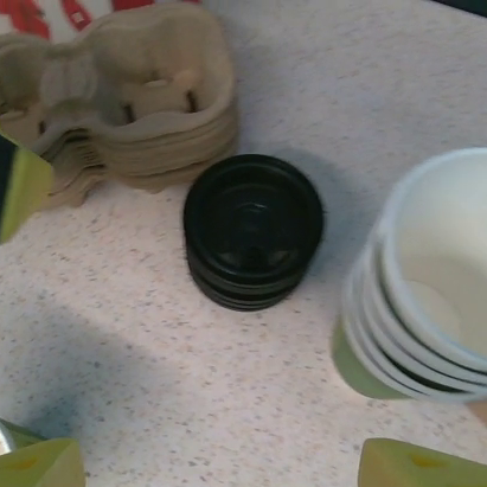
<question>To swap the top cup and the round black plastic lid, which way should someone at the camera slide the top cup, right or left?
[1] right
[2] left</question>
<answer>[2]</answer>
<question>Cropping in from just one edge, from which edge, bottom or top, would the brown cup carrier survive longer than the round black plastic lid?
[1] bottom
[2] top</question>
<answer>[1]</answer>
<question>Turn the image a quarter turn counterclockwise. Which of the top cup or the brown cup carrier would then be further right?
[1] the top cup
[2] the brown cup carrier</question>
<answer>[1]</answer>
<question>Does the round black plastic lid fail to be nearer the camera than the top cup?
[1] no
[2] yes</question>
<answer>[2]</answer>
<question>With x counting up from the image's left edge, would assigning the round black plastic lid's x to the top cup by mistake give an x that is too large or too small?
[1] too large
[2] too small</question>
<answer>[2]</answer>
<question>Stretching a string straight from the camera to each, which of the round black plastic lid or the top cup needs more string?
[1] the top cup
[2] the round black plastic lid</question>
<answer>[2]</answer>
